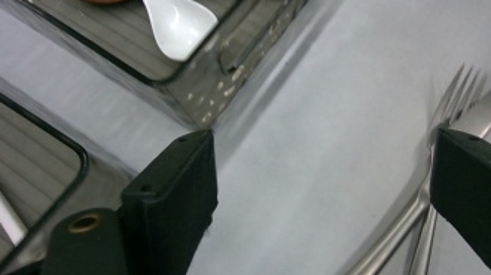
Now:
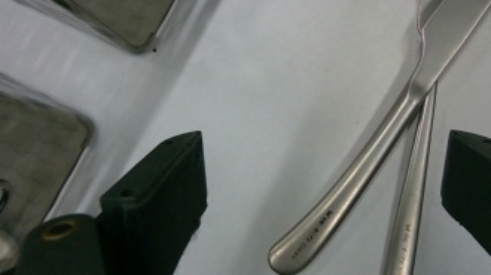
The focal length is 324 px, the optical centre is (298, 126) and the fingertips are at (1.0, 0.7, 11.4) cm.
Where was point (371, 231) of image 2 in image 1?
out of view
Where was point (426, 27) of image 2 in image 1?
[434, 145]
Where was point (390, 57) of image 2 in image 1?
[404, 164]
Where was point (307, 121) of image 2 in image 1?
[333, 209]
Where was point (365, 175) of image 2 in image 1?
[378, 262]
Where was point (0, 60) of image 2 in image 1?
[82, 121]
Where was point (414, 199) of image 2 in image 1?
out of view
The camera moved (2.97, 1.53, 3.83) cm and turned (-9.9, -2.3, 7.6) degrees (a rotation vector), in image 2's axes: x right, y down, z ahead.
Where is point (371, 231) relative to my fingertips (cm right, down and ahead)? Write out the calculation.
Same point in image 1: out of view, so can't triangulate
Estimated depth: about 15.9 cm
Right of the camera = (x - centre x) * depth / focal length = (371 - 298) * 15.9 / 324 = 3.6 cm
Down from the camera = (y - centre y) * depth / focal length = (231 - 126) * 15.9 / 324 = 5.2 cm
From the fingertips = (right, down, depth) - fingertips = (3.6, 5.2, 15.9) - (1.0, 0.7, 11.4) = (2.6, 4.5, 4.5) cm
Between the fingers? no
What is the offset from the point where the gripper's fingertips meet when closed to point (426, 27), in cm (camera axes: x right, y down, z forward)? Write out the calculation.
Same point in image 1: (434, 145)
Lens distortion: small
Corrected for the turn = (434, 145) rotated by (9.9, 2.3, -7.6) degrees = (449, 69)
Disparity in y = 69 - 27 = 42 px
Pixels from centre = 69 - 126 = -57 px
Depth = (focal length * move down - pixels from centre * move ahead) / disparity = (324 * 1.53 - (-57) * 3.83) / 42 = (495.72 - (-218.31)) / 42 = 714.03 / 42 = 17.0 cm
Right of the camera = (x - centre x) * depth / focal length = (426 - 298) * 17.0 / 324 = 6.7 cm
Down from the camera = (y - centre y) * depth / focal length = (27 - 126) * 17.0 / 324 = -5.2 cm
From the fingertips = (right, down, depth) - fingertips = (6.7, -5.2, 17.0) - (1.0, 0.7, 11.4) = (5.7, -5.9, 5.6) cm
Between the fingers? no
